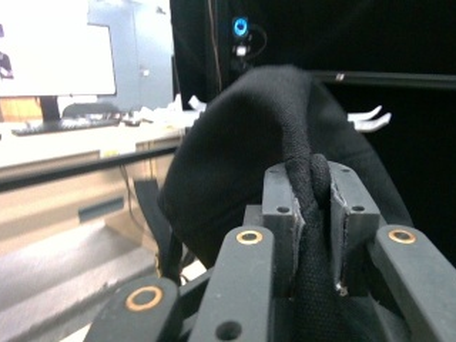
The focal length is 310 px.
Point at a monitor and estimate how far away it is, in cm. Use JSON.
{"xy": [44, 61], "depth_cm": 139.2}
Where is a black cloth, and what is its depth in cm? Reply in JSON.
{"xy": [223, 161], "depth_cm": 16.4}
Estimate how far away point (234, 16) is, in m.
1.401
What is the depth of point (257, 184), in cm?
16.1
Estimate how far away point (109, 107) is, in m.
1.926
